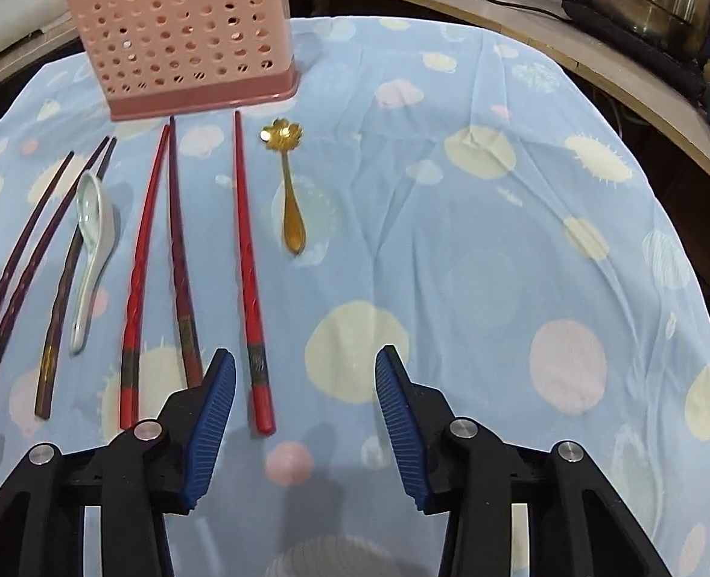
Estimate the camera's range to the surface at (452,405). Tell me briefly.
I'd say 15.3 cm.

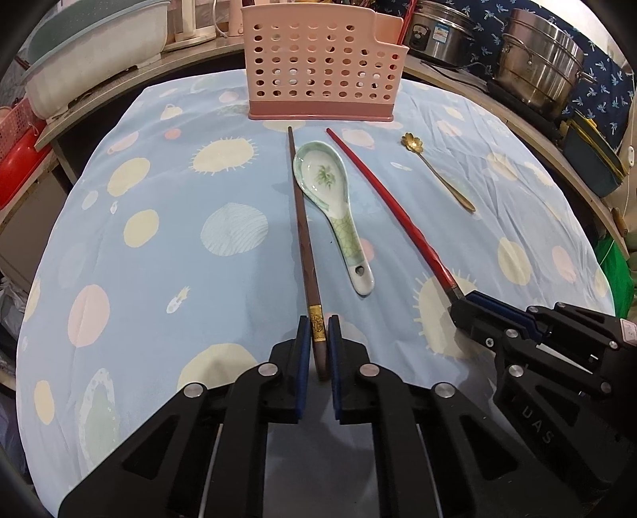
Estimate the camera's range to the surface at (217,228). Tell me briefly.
I'd say 16.1 cm.

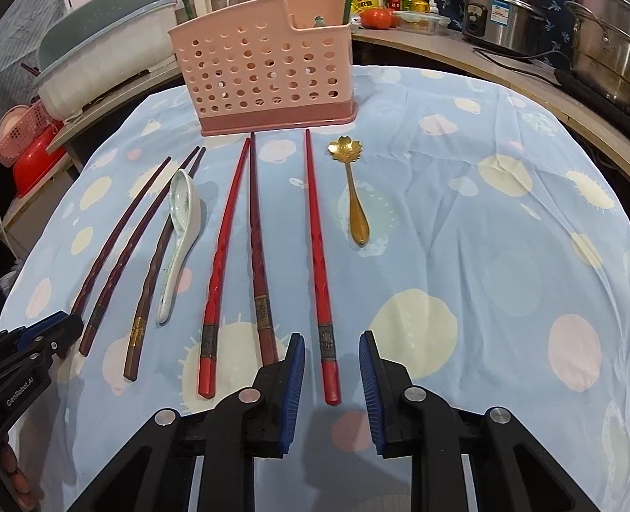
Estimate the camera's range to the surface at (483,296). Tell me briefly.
I'd say 13.6 cm.

